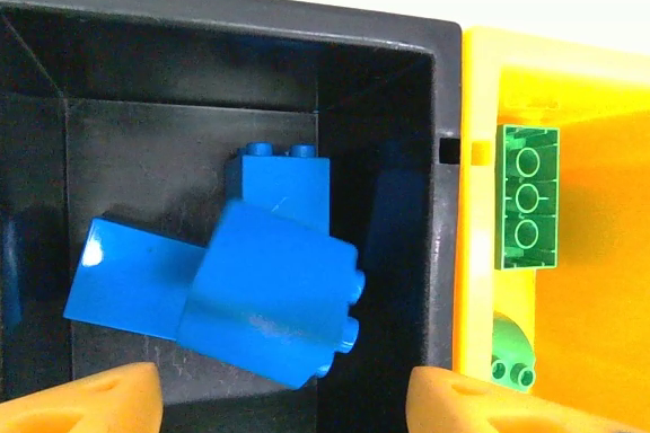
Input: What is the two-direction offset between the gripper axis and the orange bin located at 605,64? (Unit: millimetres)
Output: You'd move 97 millimetres right and 57 millimetres up.
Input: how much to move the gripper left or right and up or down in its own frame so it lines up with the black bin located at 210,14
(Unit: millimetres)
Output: It's 17 millimetres left and 71 millimetres up.
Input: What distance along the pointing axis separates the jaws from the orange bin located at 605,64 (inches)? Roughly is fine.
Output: About 3 inches, forward only.
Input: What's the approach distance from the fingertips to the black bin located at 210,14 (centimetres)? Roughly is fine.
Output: Approx. 4 centimetres.
